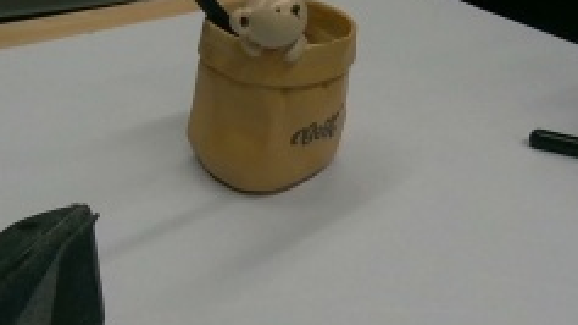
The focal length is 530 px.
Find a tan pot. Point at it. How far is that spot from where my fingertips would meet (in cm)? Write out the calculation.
Where the fingertips would meet: at (348, 236), depth ≈ 11.4 cm
Tan pot: at (269, 108), depth ≈ 24.5 cm
Ahead = object depth - fingertip depth = 24.5 - 11.4 = 13.1 cm
Right of the fingertips ≈ -2.5 cm
Down from the fingertips ≈ -5.0 cm
Total distance = √(ahead² + right² + down²) = √(13.1² + (-2.5)² + (-5.0)²) = 14.2 cm
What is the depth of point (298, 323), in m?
0.211
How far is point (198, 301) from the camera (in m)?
0.213
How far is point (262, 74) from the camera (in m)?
0.235
